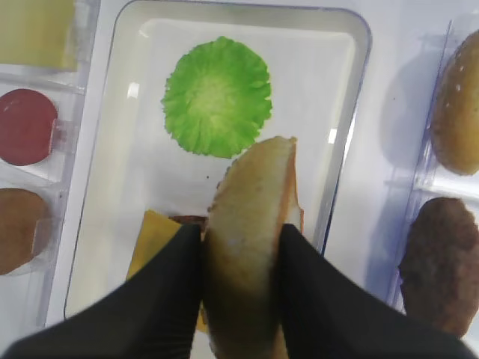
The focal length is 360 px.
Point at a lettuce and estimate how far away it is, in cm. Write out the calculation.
Position in the image: (217, 102)
Endpoints: (186, 149), (249, 48)
Size in pixels = √((249 − 186)² + (149 − 48)²) = 119 px
Real size ≈ 11.4 cm
Distance = focal length × real size ÷ size in pixels = 360 × 11.4 ÷ 119 = 34.5 cm
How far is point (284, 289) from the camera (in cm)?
10.4
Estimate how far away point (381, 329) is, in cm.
6.1
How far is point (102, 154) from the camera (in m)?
0.39
